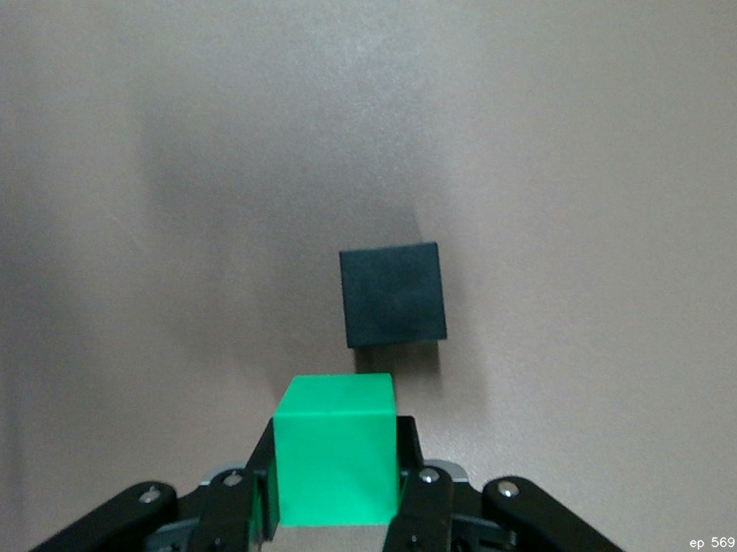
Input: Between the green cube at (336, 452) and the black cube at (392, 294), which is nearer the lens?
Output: the green cube
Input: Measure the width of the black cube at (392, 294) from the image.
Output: approximately 33mm
